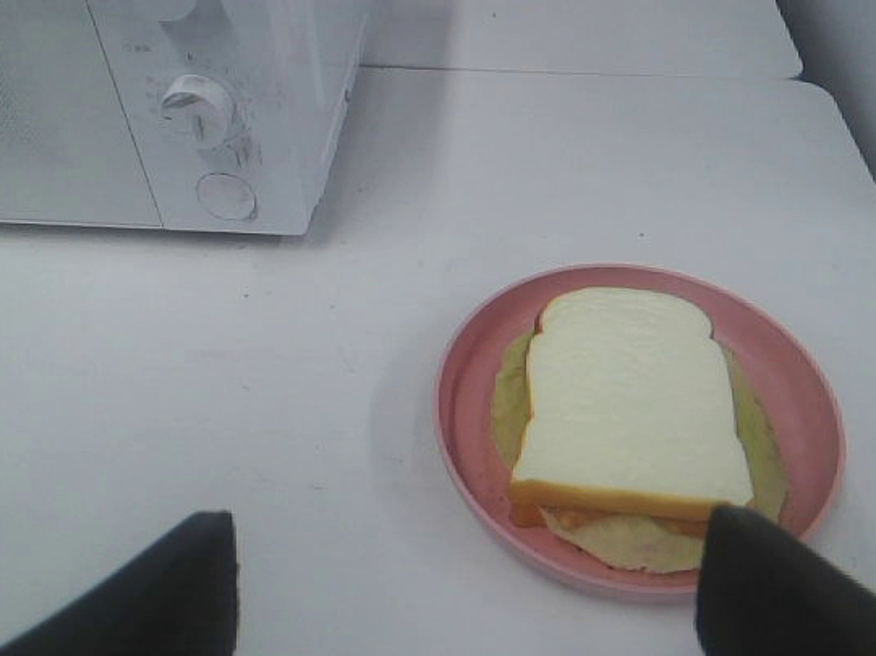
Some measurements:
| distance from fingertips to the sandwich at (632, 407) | 283 mm |
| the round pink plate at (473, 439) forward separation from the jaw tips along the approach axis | 284 mm |
